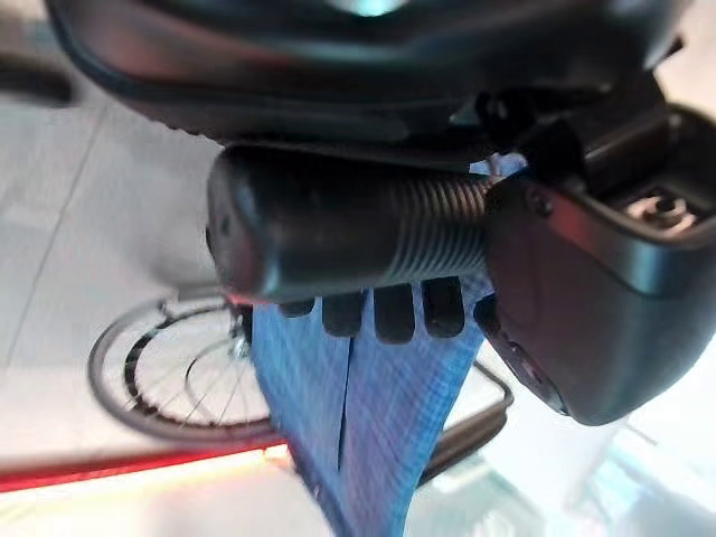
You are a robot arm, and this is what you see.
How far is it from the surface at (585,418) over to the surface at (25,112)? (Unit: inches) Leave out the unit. 31.5
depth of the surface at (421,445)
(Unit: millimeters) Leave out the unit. 182
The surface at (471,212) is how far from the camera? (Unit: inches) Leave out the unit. 3.3
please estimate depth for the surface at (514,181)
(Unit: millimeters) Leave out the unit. 64
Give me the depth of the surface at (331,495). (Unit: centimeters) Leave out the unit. 27.5
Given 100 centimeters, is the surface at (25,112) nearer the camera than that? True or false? True
